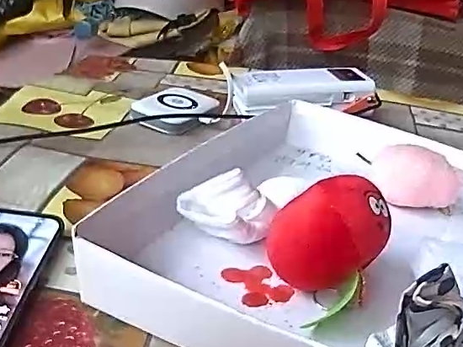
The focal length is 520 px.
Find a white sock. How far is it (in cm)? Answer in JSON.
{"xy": [221, 205], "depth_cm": 30.2}
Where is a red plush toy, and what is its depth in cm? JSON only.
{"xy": [326, 232], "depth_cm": 24.0}
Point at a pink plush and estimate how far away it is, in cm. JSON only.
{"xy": [415, 175], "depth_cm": 37.7}
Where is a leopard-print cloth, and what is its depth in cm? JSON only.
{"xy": [439, 323], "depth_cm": 20.5}
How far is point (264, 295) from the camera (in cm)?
27.3
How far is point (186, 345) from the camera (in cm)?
23.1
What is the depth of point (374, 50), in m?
0.787
